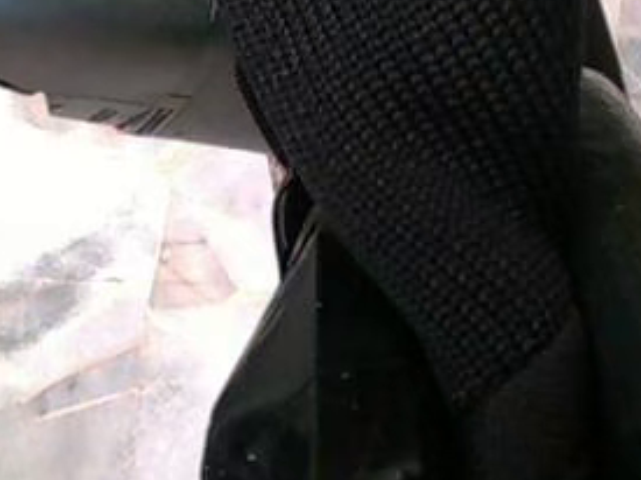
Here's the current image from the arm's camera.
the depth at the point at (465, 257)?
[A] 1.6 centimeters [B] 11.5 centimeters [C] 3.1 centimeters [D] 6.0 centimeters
[D]
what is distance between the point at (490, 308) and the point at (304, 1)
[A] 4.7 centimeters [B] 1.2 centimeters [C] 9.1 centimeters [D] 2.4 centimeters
[D]
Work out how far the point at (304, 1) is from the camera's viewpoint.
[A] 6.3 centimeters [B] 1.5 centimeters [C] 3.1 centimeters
[A]
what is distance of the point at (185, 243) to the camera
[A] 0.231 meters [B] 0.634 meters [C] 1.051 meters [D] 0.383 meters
[C]
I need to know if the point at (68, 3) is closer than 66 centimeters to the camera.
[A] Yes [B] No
[A]
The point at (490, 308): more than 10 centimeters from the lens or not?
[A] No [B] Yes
[A]
